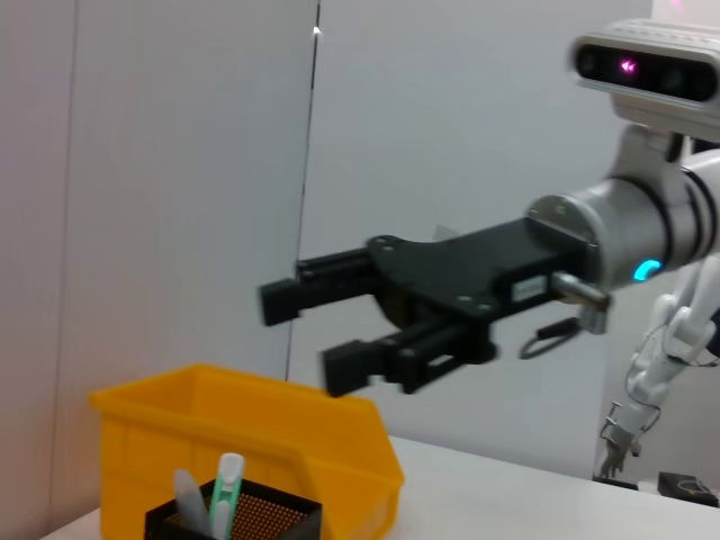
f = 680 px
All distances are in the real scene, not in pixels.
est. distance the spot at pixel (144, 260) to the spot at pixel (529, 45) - 0.501 meters
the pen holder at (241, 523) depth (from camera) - 0.422 meters
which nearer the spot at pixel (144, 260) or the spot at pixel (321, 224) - the spot at pixel (144, 260)
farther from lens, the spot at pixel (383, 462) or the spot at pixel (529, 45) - the spot at pixel (529, 45)
